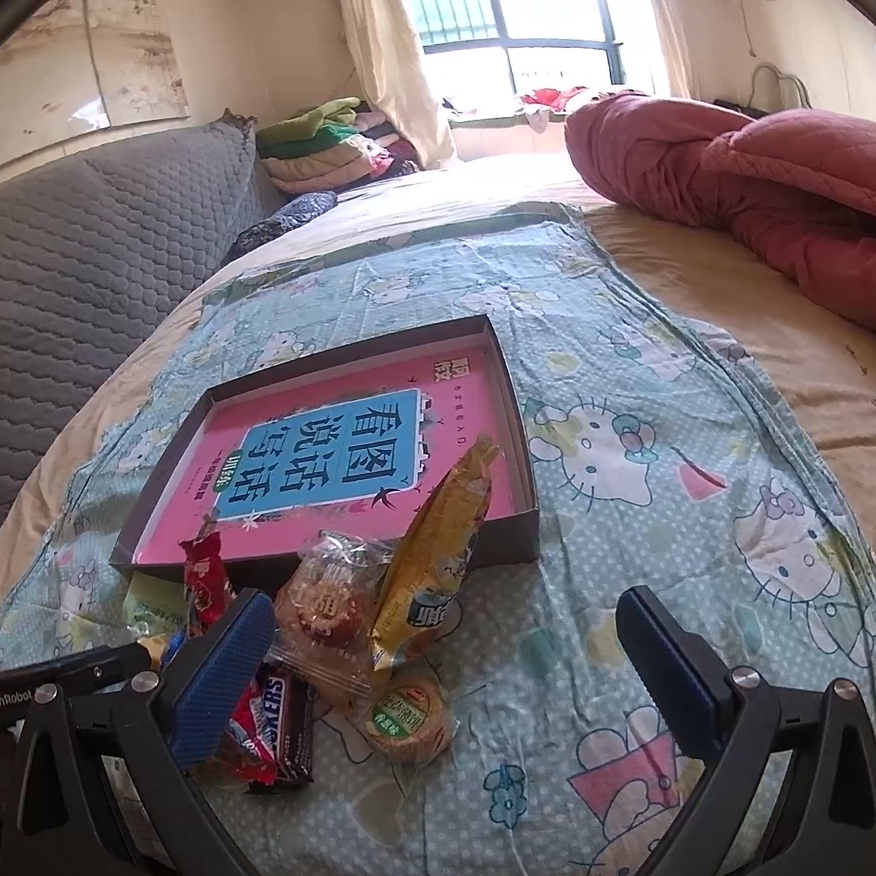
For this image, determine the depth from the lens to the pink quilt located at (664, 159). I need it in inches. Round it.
19 inches.
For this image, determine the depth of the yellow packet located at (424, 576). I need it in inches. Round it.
6 inches.
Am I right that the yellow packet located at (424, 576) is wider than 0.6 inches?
Yes.
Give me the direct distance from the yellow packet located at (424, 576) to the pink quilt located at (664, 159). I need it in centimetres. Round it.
76 centimetres.
